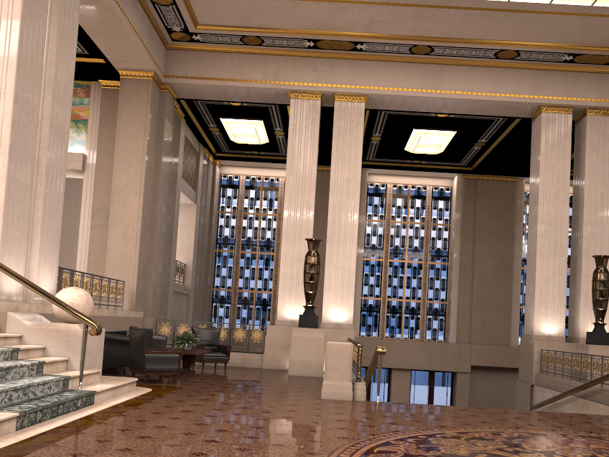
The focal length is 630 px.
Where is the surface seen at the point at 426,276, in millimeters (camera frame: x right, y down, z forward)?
(4166, 1634, 21492)

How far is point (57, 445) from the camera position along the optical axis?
4.74 meters

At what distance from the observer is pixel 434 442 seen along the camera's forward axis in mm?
5751

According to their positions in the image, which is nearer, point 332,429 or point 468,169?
point 332,429

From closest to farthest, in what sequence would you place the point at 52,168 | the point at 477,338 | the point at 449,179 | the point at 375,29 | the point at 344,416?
the point at 344,416, the point at 52,168, the point at 375,29, the point at 477,338, the point at 449,179

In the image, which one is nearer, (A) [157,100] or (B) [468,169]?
(A) [157,100]

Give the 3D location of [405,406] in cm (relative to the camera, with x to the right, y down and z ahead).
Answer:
(137, 241, 837)

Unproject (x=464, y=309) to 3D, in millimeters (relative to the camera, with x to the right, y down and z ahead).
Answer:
(5295, 2671, 20683)

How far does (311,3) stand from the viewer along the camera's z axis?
12.9 metres

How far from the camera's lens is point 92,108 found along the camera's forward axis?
15.1m

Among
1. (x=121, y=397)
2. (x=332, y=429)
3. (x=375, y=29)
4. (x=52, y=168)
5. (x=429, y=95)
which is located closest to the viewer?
(x=332, y=429)

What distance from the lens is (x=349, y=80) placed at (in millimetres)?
14755

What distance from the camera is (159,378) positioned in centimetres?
1000

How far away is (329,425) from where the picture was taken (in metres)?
6.38

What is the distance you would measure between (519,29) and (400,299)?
10459mm

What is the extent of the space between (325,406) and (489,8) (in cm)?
865

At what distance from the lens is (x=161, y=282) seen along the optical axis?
15.1 meters

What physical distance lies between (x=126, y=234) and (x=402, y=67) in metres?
7.23

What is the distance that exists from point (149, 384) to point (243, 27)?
8.17 m

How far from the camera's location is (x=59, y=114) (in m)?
9.66

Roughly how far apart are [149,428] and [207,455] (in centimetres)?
123

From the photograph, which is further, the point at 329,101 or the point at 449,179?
the point at 449,179

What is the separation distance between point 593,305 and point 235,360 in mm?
7682
